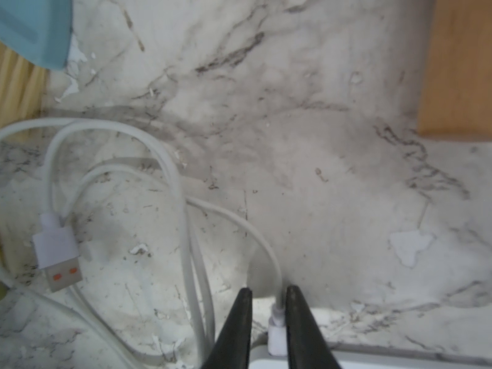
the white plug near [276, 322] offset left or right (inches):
right 0.2
